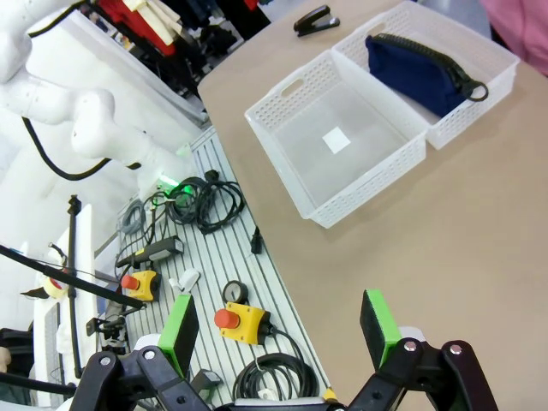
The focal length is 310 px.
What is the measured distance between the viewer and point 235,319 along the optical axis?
0.573 m

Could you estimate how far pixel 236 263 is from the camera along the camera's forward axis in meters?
0.727

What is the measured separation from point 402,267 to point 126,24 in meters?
1.952

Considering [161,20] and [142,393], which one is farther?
[161,20]

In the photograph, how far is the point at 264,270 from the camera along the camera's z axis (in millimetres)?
680

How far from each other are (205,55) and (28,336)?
10.671 feet

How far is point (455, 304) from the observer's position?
0.338 meters

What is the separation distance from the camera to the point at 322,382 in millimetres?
509

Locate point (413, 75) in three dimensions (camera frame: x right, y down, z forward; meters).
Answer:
(0.232, -0.226, 0.450)

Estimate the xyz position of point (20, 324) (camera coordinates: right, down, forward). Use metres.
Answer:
(-1.775, 0.791, 1.552)

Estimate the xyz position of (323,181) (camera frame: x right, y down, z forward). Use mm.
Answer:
(83, -50, 521)

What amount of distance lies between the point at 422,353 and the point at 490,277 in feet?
1.085

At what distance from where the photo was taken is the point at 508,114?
381 millimetres

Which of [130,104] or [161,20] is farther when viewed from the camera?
[130,104]

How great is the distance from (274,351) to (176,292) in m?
0.310

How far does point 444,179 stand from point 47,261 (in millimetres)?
1387

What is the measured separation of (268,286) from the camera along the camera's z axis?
65.8cm

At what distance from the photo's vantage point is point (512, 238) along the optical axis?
1.066ft

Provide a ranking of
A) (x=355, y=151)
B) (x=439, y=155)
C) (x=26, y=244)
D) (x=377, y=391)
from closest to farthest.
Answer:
(x=377, y=391)
(x=439, y=155)
(x=355, y=151)
(x=26, y=244)

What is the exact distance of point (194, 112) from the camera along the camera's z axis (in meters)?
2.536

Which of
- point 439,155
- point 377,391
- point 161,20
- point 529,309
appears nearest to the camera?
point 377,391

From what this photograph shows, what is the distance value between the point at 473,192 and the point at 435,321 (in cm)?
18.7

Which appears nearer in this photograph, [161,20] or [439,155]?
[439,155]
